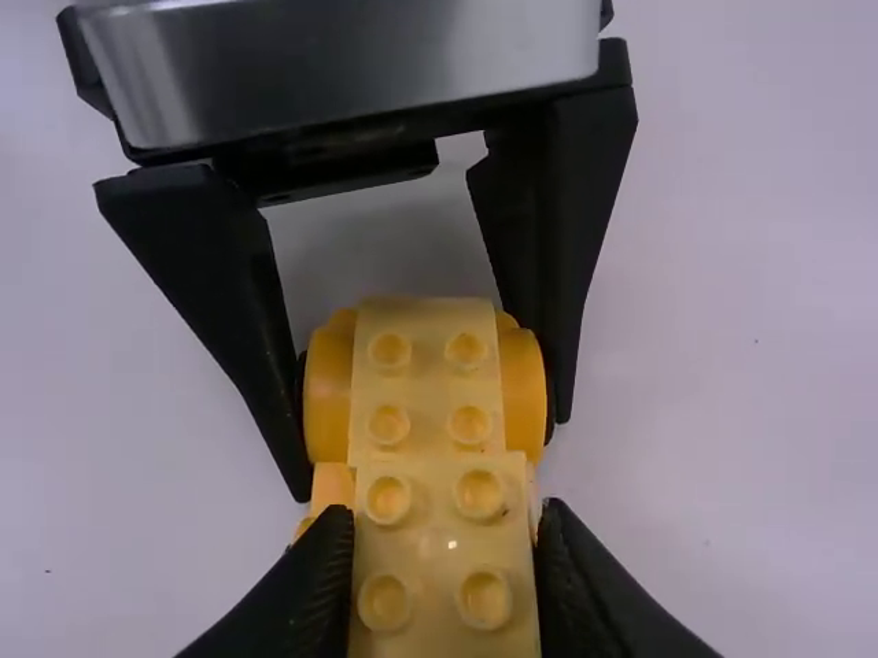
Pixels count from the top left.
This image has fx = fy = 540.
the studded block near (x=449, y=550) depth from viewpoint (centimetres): 8.5
